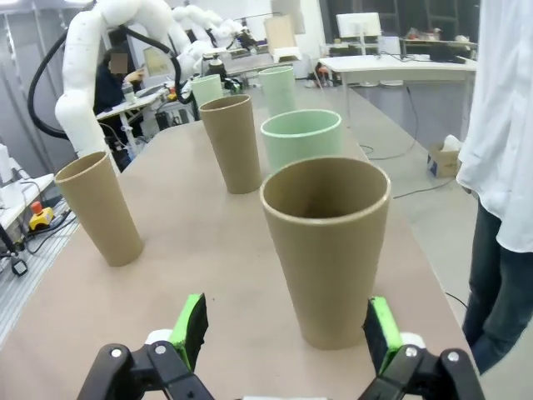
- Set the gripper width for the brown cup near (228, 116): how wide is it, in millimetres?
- 72 mm
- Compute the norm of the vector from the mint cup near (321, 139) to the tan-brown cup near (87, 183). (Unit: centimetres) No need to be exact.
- 28 cm
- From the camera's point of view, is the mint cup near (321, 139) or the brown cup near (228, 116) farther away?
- the brown cup
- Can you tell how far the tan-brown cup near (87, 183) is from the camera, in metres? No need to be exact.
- 0.33 m
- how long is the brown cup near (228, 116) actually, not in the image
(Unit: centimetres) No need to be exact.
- 17 cm
